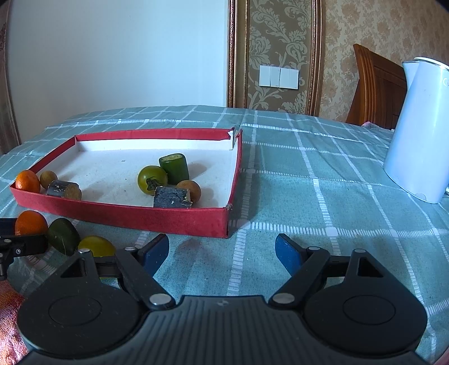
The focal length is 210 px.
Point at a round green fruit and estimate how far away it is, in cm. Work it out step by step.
Position in the image: (151, 176)
Opposite edges: (139, 188), (163, 169)
Size in pixels = √((163 − 139)² + (188 − 169)²) = 31 px
True size ≈ 3.4 cm
Depth = focal length × true size ÷ size in pixels = 210 × 3.4 ÷ 31 = 23.0 cm
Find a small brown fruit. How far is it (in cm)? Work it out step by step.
Position in the image: (189, 183)
Opposite edges: (182, 180), (199, 198)
Size in pixels = √((199 − 182)² + (198 − 180)²) = 25 px
True size ≈ 2.5 cm
Depth = focal length × true size ÷ size in pixels = 210 × 2.5 ÷ 25 = 21.0 cm
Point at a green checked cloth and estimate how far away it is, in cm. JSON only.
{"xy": [314, 181], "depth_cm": 26.2}
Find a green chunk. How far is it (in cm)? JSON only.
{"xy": [63, 236], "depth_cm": 14.2}
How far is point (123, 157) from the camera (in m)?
0.306
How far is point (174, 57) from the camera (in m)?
0.745
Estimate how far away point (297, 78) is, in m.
0.759
